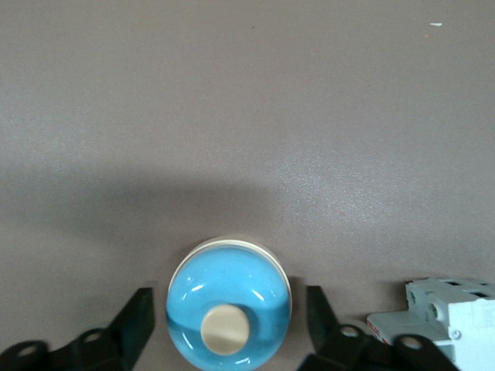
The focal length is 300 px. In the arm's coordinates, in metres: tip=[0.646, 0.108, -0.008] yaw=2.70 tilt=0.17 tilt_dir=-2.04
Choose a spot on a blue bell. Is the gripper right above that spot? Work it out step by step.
Blue bell: at (229, 291)
Spot straight below the gripper: (229, 295)
Error right in the picture ~ 0.002 m
Error up in the picture ~ 0.014 m
Picture right, in the arm's axes = (cos(yaw), sin(yaw)) = (cos(2.70), sin(2.70)) = (-0.904, 0.427)
Picture up, in the arm's axes = (-sin(yaw), cos(yaw)) = (-0.427, -0.904)
Move = error right * picture right + error up * picture up = 0.002 * (-0.904, 0.427) + 0.014 * (-0.427, -0.904) = (-0.008, -0.012) m
New position = tip + move = (0.646, 0.108) + (-0.008, -0.012) = (0.638, 0.096) m
Length of the move = sqrt((-0.008)**2 + (-0.012)**2) = 0.014 m
Lined up (within 0.02 m)? 0.014 < 0.02, so yes
